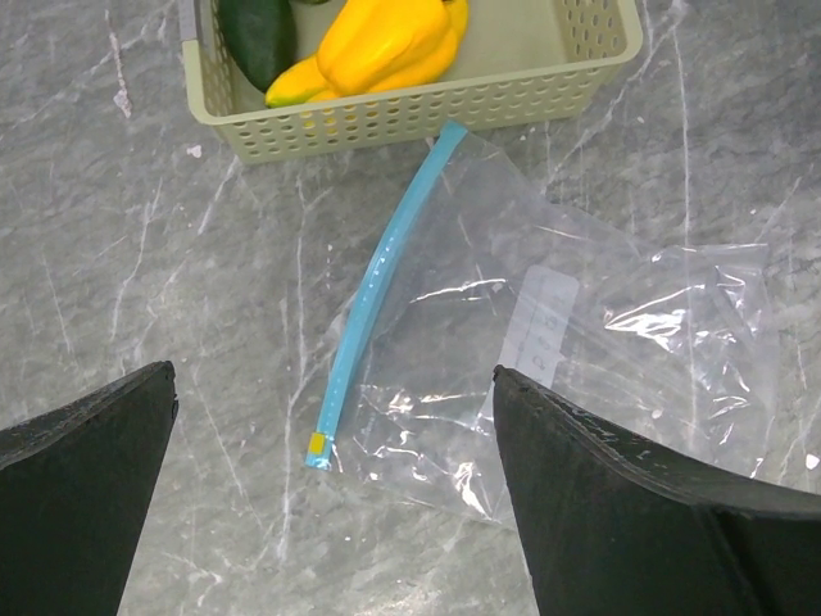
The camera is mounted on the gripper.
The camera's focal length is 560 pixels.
Which side should the food located at x=388, y=50 be moved toward, right or left in this photo, to come in line with the gripper?

Left.

From the wrist camera's view, toward which side should the basket located at x=526, y=73 be moved to get in line with the gripper?

Left.

Would a 10 cm advance of the gripper leave its fingertips short of the spot where they're even with the basket located at x=526, y=73?

Yes.

